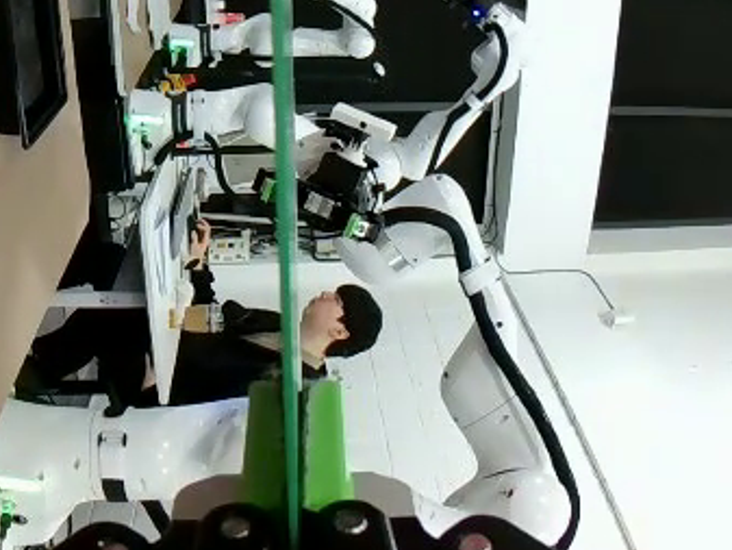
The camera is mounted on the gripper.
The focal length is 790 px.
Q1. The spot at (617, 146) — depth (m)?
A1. The depth is 5.162 metres.

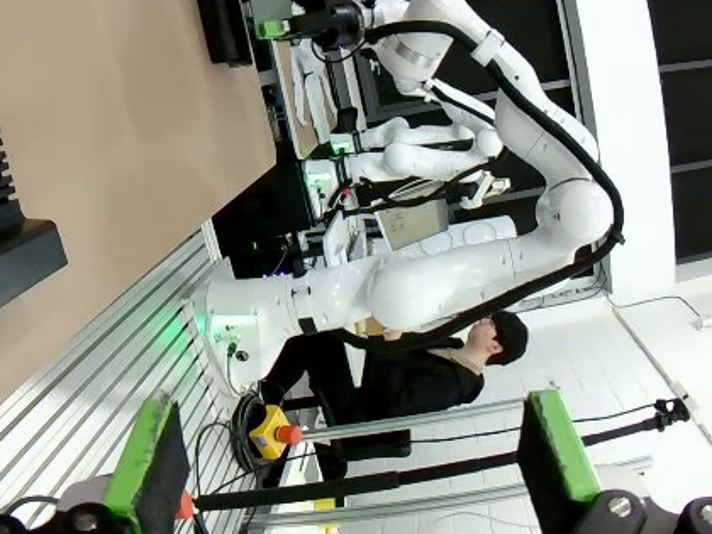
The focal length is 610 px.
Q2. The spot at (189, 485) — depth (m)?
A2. The depth is 0.862 metres.

